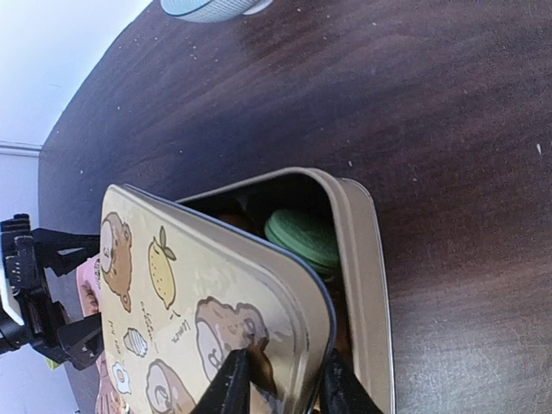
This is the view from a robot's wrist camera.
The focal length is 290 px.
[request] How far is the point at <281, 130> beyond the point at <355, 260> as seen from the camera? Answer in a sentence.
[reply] Along the optical axis, the point at <281, 130> is offset behind the point at <355, 260> by 7.9 centimetres.
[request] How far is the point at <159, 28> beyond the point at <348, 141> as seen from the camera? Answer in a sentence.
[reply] Along the optical axis, the point at <159, 28> is offset behind the point at <348, 141> by 11.6 centimetres.
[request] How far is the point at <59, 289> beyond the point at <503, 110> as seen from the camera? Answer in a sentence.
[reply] Along the optical axis, the point at <59, 289> is offset behind the point at <503, 110> by 33.7 centimetres.
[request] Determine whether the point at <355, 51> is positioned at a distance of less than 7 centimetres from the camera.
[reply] No
